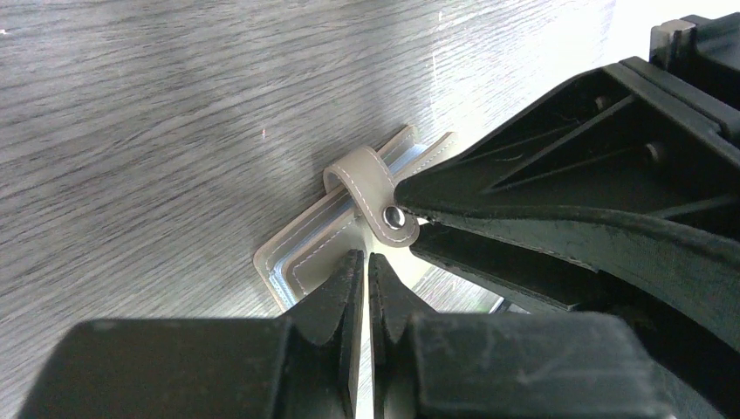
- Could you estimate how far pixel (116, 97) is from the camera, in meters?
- 0.092 m.
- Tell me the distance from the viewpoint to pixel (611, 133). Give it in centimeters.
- 10.4 cm.
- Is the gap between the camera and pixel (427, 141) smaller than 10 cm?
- Nope.
